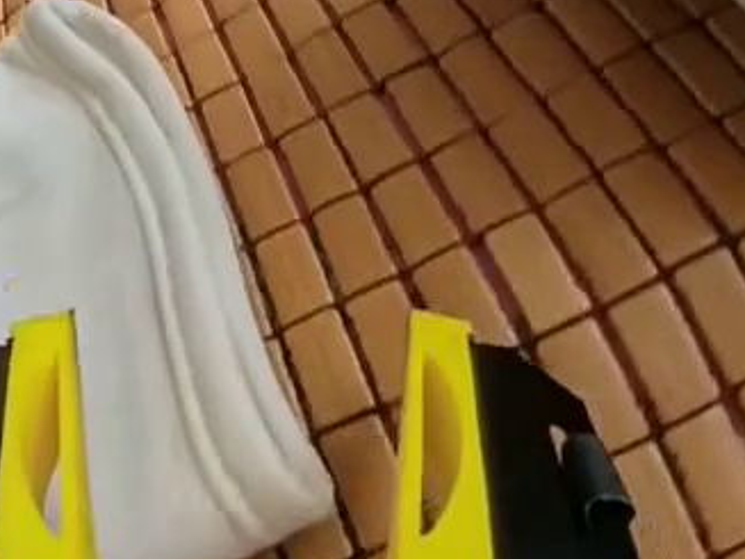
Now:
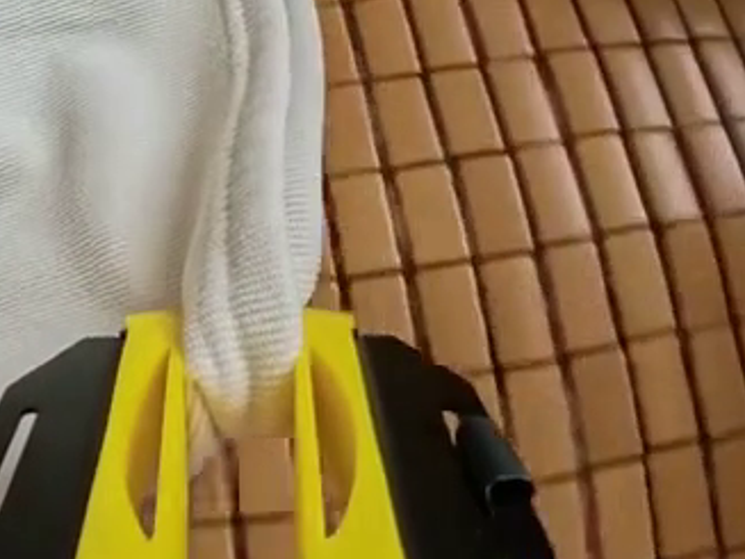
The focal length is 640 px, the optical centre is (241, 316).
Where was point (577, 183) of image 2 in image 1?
out of view
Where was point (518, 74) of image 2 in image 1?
[695, 436]
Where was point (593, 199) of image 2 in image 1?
out of view
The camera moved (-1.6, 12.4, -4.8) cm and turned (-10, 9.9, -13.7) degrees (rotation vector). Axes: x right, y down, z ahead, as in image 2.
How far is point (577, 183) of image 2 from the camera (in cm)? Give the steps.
Same point in image 1: out of view, so can't triangulate
Depth ≈ 21.1 cm
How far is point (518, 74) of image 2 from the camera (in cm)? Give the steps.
Same point in image 1: (695, 436)
Lens distortion: too large to triangulate
Depth ≈ 22.4 cm
